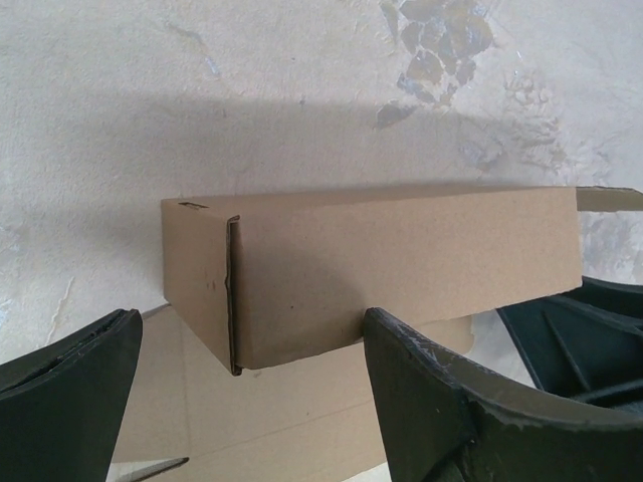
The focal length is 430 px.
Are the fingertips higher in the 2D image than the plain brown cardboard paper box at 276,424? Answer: Yes.
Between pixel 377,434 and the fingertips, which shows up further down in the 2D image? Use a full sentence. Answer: Pixel 377,434 is further down in the 2D image.
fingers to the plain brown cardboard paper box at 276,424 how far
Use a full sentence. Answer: Distance from the claw tips to the plain brown cardboard paper box at 276,424 is estimated at 14.0 cm.
